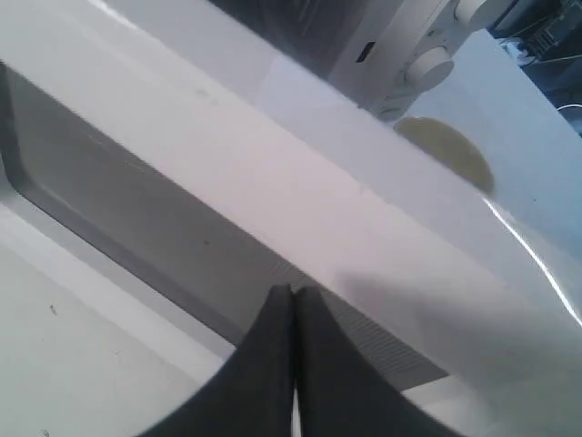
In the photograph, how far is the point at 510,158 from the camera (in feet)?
1.98

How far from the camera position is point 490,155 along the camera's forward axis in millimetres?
591

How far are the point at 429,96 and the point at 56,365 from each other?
537mm

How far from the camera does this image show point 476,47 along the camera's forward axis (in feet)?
2.50

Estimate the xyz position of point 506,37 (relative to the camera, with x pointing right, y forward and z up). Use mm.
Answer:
(1257, 2627, 932)

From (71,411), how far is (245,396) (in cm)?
25.2

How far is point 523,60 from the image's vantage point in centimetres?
246.5

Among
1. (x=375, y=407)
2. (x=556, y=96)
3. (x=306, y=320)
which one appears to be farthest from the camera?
(x=556, y=96)

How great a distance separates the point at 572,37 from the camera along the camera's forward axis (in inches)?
96.33

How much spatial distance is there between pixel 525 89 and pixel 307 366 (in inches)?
31.00

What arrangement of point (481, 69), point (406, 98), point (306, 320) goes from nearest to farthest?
1. point (306, 320)
2. point (406, 98)
3. point (481, 69)

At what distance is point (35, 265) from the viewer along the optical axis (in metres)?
0.31

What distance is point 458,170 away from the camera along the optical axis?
49.1 centimetres

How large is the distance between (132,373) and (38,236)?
116 mm

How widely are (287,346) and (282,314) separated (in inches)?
0.42

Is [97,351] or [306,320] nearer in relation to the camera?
[306,320]

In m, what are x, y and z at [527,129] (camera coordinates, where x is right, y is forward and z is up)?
(0.350, 0.664, 0.101)

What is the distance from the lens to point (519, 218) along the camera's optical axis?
537mm

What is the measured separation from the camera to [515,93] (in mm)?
717

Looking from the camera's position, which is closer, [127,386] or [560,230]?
[127,386]

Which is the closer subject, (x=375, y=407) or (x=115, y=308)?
(x=375, y=407)

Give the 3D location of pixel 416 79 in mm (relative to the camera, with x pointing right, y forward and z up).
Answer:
(116, 409, 108)

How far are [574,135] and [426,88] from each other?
1.358 ft
